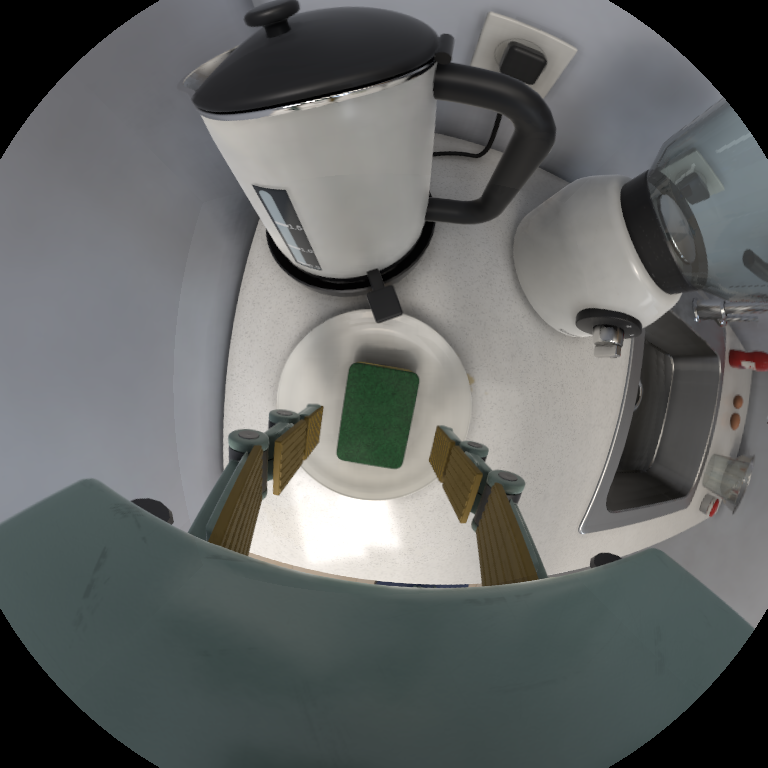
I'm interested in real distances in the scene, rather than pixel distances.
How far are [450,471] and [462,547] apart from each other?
0.22 m

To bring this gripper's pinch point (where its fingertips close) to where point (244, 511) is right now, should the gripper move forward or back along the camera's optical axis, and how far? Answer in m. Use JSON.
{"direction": "back", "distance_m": 0.120}

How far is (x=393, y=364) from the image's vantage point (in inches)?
10.58

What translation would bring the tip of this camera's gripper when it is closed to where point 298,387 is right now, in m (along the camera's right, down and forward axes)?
(-0.082, -0.040, 0.070)

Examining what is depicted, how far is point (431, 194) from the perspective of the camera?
0.25 m

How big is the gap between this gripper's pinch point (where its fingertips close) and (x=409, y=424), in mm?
56

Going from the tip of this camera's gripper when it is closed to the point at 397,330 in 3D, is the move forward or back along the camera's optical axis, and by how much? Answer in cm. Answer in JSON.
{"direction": "forward", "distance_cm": 6.3}

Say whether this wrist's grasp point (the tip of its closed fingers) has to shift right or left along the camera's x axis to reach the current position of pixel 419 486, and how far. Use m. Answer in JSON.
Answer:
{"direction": "right", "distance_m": 0.043}

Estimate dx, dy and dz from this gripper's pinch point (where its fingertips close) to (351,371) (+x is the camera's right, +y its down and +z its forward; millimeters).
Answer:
(-24, -55, 42)

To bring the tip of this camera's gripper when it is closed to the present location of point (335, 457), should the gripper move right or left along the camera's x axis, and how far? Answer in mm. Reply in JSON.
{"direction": "left", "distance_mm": 47}

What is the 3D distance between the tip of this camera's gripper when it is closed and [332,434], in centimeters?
9.5

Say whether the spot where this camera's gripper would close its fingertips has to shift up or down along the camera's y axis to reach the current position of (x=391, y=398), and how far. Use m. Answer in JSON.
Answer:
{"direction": "up", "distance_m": 0.031}

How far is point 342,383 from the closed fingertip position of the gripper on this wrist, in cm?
9.5

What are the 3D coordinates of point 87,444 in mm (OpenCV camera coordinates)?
(-190, 39, 92)

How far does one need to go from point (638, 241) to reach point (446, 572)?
0.43 m

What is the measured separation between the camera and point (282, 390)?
0.847ft

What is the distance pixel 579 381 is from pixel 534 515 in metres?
0.19

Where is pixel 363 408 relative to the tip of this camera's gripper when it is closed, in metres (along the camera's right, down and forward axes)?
(-0.013, -0.022, 0.046)

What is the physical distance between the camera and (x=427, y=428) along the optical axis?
0.905 feet

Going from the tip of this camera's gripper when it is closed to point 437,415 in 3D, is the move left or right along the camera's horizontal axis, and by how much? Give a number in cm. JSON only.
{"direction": "right", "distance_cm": 6.1}
